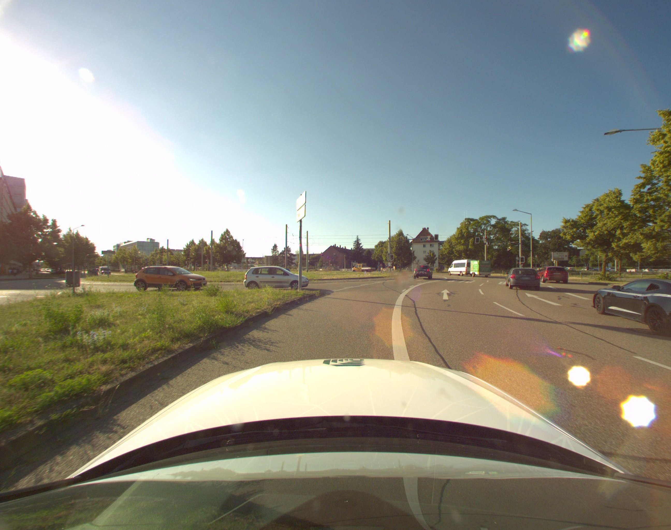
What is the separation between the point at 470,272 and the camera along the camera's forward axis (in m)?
38.5

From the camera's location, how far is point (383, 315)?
768cm

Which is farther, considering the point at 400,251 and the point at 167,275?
the point at 400,251

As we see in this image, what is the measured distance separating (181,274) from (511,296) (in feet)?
59.9

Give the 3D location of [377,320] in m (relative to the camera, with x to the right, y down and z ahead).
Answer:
(1.03, 1.56, 6.93)

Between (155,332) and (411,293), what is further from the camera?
(411,293)

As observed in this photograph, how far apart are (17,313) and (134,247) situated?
88.5 metres

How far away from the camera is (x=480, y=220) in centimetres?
5835

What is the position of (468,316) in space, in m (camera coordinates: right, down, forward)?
(4.03, 1.64, 7.85)

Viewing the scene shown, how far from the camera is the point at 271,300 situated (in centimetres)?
836

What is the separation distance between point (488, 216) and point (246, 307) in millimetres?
64890

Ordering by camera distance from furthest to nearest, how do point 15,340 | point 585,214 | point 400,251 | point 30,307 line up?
1. point 400,251
2. point 585,214
3. point 30,307
4. point 15,340

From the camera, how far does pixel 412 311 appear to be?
336 inches

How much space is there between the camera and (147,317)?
17.3 feet

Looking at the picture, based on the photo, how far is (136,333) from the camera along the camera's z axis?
14.0 ft

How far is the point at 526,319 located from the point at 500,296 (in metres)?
6.10

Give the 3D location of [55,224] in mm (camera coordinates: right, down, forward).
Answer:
(-52062, -6996, 45933)

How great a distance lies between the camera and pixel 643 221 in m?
18.3

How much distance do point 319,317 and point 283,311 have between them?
4.85ft

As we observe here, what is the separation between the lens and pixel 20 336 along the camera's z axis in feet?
13.4

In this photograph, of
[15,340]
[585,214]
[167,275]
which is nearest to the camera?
[15,340]

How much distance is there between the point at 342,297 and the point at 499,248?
2593 inches

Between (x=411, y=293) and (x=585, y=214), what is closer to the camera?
(x=411, y=293)
